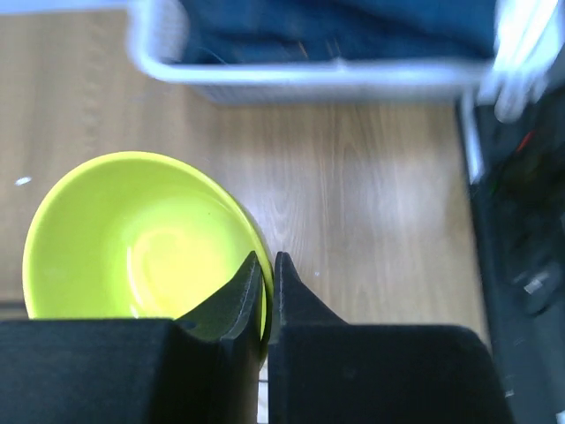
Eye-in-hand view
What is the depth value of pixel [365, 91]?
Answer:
33.3 cm
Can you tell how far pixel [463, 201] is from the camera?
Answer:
35.4 cm
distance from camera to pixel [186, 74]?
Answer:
27.7 cm
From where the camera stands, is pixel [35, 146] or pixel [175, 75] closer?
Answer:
pixel [175, 75]
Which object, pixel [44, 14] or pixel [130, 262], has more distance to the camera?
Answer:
pixel [44, 14]
